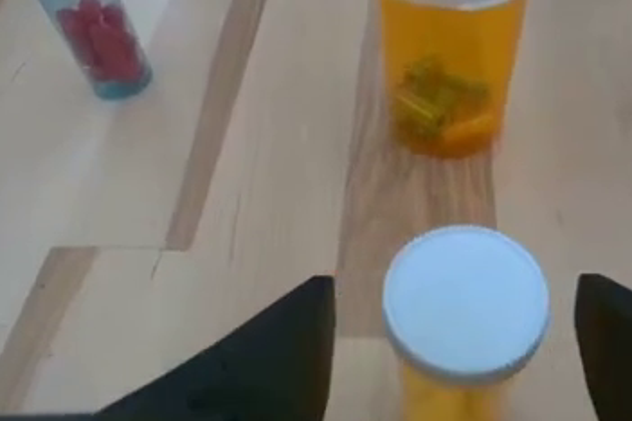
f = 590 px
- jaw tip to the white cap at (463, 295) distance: 17 mm
